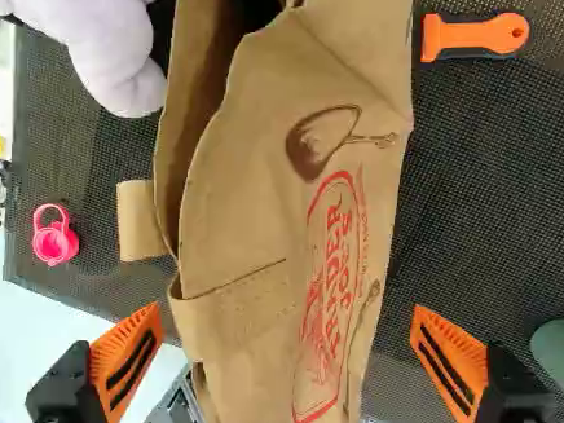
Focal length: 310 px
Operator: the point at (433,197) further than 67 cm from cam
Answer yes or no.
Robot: no
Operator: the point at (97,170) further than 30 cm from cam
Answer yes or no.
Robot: yes
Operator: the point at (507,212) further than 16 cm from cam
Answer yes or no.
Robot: yes
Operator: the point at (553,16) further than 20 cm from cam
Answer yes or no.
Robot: yes
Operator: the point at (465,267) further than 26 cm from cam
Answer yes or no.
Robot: yes
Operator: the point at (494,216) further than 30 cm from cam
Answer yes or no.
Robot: yes
